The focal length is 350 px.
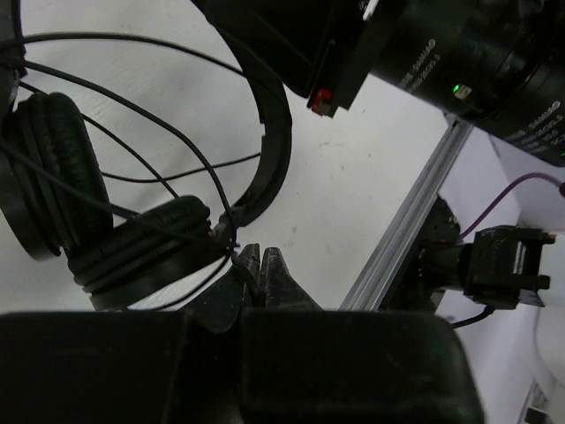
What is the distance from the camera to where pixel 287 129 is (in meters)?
0.223

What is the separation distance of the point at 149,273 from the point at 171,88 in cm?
18.8

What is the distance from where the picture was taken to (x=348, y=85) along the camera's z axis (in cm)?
16.4

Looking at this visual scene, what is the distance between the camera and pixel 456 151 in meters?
0.552

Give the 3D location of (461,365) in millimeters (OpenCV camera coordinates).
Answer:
(17, 14, 32)

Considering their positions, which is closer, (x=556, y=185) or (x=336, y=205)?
(x=336, y=205)

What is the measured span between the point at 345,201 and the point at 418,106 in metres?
0.210

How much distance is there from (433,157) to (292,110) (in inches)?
10.57

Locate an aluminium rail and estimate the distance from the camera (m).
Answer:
(406, 222), 0.477 m

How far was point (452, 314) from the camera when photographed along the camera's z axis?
52.9 cm

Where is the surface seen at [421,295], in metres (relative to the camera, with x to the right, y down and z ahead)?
(0.197, 0.108, 0.467)

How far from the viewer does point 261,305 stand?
8.5 cm

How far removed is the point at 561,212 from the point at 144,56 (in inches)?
28.79

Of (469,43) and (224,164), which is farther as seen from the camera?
(224,164)

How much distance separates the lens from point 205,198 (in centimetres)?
30.3

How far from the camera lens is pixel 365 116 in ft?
1.404

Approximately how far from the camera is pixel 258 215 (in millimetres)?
211

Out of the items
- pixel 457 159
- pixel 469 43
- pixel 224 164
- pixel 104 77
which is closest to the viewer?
pixel 469 43

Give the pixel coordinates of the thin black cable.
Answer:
(136, 107)
